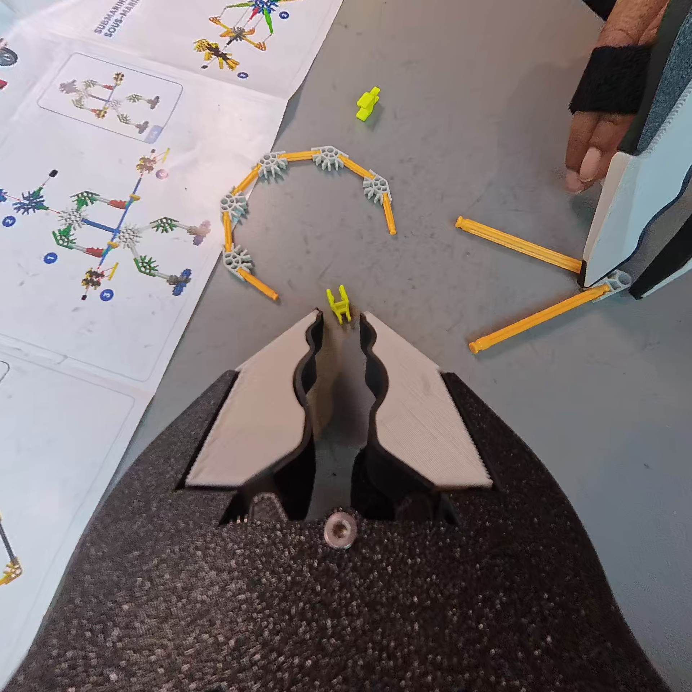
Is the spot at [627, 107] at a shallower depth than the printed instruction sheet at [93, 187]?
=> Yes.
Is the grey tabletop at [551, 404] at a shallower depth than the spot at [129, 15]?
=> Yes.
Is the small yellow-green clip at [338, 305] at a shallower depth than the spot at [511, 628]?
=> No.
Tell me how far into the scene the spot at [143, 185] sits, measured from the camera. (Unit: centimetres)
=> About 16.8 centimetres from the camera.
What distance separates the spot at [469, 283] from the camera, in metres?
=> 0.164 metres, roughly.
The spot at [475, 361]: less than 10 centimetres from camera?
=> No.
